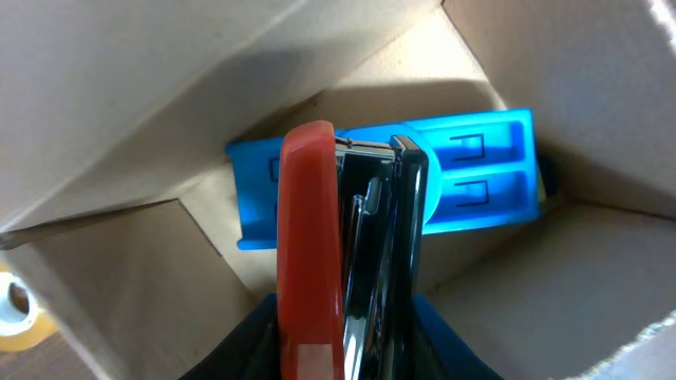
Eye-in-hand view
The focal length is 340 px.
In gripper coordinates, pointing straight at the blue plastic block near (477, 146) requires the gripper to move up.
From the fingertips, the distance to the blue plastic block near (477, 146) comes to 0.101m.
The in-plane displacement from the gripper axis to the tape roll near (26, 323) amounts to 0.173m left and 0.077m down.
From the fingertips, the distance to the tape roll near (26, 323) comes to 0.201m.
